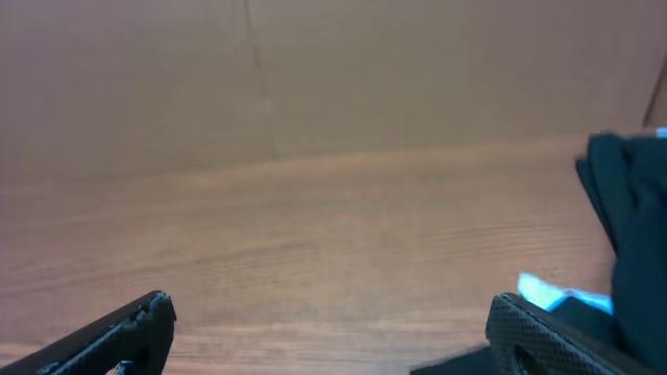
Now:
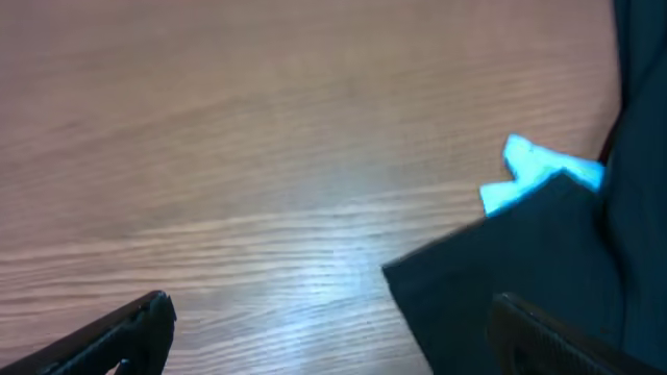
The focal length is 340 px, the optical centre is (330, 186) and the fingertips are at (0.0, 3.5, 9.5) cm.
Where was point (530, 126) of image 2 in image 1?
[539, 268]
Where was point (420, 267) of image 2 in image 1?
out of view
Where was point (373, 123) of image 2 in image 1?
[402, 264]
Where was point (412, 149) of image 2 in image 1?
[435, 283]
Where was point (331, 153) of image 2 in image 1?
[366, 283]
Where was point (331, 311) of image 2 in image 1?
out of view
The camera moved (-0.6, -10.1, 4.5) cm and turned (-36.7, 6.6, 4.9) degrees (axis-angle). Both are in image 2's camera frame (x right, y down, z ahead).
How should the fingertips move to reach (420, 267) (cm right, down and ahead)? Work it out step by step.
Same point in image 1: out of view, so can't triangulate
Estimated depth: about 24.3 cm
Right of the camera = (x - centre x) * depth / focal length = (420 - 330) * 24.3 / 340 = 6.4 cm
Down from the camera = (y - centre y) * depth / focal length = (267 - 186) * 24.3 / 340 = 5.8 cm
Offset = (right, down, depth) - fingertips = (6.4, 5.8, 24.3) - (0.0, 3.5, 9.5) = (6.4, 2.3, 14.8) cm
Is that point where the fingertips would close? no
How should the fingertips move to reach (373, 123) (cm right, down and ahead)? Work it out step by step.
Same point in image 1: (402, 264)
Lens distortion: small
Corrected for the turn = (402, 264) rotated by (36.7, -6.6, -4.9) degrees = (361, 31)
Shift in y = 31 - 123 = -92 px
Pixels from centre = 31 - 186 = -155 px
Depth = (focal length * move down - pixels from centre * move ahead) / shift = (340 * (-10.1) - (-155) * 4.5) / (-92) = (-3434 - (-697.5)) / (-92) = -2736.5 / (-92) = 29.7 cm
Right of the camera = (x - centre x) * depth / focal length = (373 - 330) * 29.7 / 340 = 3.8 cm
Down from the camera = (y - centre y) * depth / focal length = (123 - 186) * 29.7 / 340 = -5.5 cm
Offset = (right, down, depth) - fingertips = (3.8, -5.5, 29.7) - (0.0, 3.5, 9.5) = (3.8, -9.0, 20.2) cm
Is that point where the fingertips would close? no
